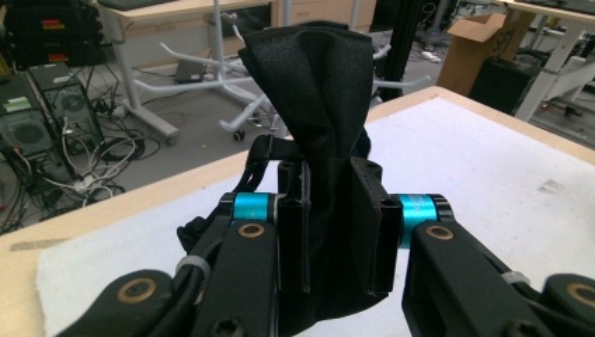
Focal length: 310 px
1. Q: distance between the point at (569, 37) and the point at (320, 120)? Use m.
I'd say 2.16 m.
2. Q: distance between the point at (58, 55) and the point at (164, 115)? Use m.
I'd say 1.07 m.
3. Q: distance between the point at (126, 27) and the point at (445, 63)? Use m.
I'd say 2.05 m.
